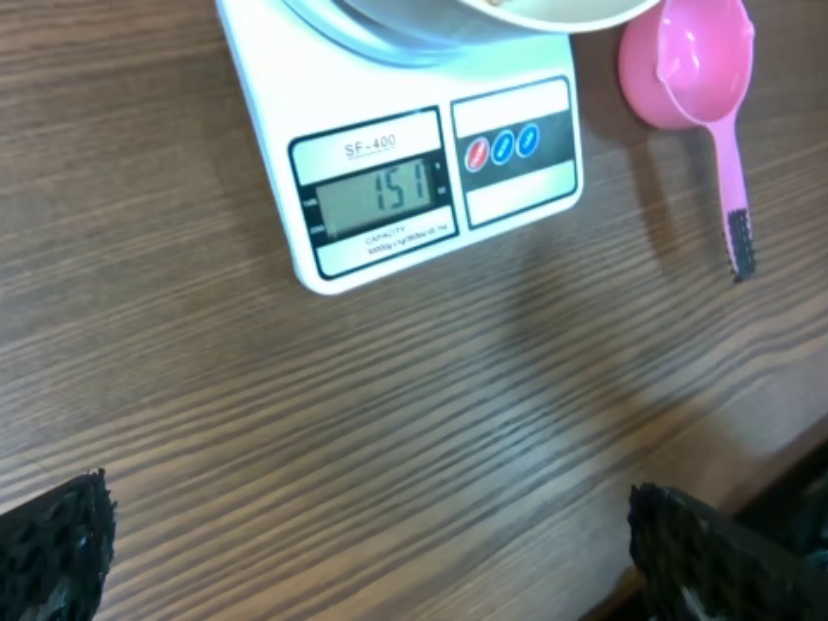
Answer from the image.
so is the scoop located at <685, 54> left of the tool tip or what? No
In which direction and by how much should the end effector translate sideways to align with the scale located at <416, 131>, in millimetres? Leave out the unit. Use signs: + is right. 12
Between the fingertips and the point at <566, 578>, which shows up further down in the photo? The point at <566, 578>
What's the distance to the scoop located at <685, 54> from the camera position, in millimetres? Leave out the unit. 301
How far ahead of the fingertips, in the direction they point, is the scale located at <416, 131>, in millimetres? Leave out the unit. 162
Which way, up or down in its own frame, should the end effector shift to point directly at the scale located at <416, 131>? up
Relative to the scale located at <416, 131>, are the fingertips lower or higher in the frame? Lower
